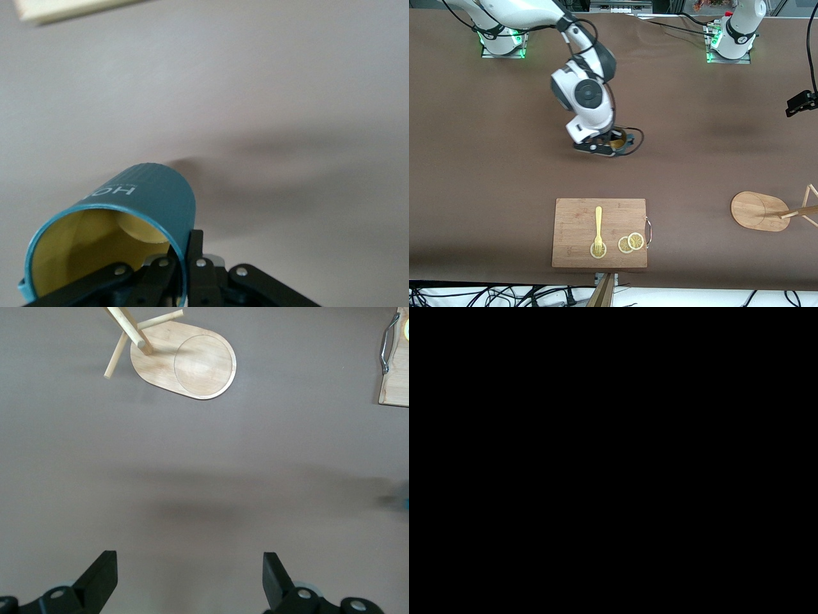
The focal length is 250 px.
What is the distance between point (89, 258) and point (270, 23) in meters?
0.256

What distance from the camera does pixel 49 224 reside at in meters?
0.122

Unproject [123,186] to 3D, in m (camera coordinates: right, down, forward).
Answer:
(-0.046, 0.017, 0.138)

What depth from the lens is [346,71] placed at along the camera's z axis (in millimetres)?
246

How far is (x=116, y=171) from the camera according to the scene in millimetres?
279

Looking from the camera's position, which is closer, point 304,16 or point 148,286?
point 148,286

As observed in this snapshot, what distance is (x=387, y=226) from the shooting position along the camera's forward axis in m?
0.278

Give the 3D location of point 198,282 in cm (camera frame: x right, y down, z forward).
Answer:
(-0.3, 5.2, 9.9)

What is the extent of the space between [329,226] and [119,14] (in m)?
0.319

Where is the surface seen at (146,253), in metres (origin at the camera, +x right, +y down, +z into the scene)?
(-0.049, 0.081, 0.201)

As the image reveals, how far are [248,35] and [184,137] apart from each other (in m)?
0.122

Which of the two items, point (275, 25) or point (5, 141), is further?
point (5, 141)

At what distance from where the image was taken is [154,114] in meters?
0.264

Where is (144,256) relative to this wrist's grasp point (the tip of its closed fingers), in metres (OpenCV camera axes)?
(-0.039, 0.023, 0.034)

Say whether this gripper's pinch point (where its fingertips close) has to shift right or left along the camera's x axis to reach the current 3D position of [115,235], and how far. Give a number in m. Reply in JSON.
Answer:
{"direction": "left", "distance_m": 0.062}

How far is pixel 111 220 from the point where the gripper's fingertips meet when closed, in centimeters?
7.4

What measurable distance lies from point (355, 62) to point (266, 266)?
24.4 centimetres

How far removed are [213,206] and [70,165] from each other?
0.555ft

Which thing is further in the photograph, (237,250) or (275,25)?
(237,250)

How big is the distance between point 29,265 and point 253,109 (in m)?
0.219

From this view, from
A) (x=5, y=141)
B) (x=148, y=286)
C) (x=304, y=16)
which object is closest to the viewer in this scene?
(x=148, y=286)

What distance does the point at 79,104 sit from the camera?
0.872 ft

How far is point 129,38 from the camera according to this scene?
25.0 cm

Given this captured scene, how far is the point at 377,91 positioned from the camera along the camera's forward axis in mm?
249

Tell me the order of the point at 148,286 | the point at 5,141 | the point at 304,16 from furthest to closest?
the point at 5,141 → the point at 304,16 → the point at 148,286

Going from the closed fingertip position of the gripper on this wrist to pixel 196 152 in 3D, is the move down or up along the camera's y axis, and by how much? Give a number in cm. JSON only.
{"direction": "up", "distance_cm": 6.2}

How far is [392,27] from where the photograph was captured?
236 mm
